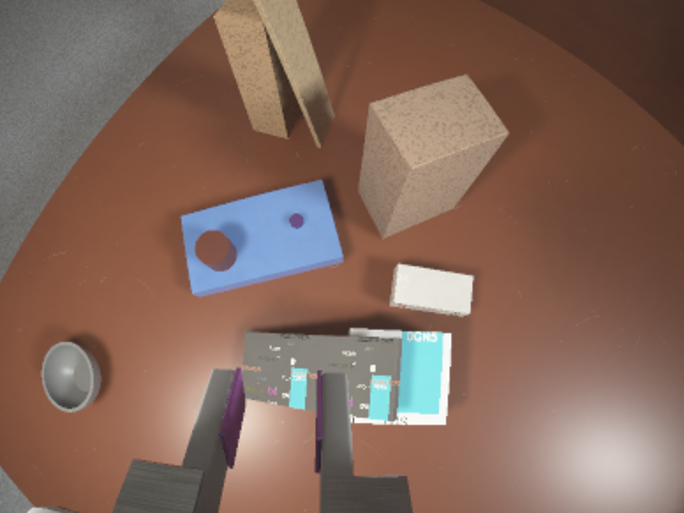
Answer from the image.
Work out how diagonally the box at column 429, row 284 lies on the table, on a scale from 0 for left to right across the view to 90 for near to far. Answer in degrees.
9 deg
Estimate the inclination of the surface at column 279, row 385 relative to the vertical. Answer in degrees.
61 deg
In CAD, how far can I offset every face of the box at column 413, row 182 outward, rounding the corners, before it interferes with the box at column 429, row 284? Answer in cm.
4 centimeters
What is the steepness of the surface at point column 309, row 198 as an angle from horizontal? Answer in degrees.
0 deg
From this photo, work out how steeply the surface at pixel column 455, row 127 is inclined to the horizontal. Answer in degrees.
0 deg
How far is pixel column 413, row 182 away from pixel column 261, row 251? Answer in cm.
18 centimeters
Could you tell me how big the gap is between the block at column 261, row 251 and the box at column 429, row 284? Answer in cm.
6 centimeters
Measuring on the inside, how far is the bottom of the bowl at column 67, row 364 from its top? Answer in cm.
4 centimeters
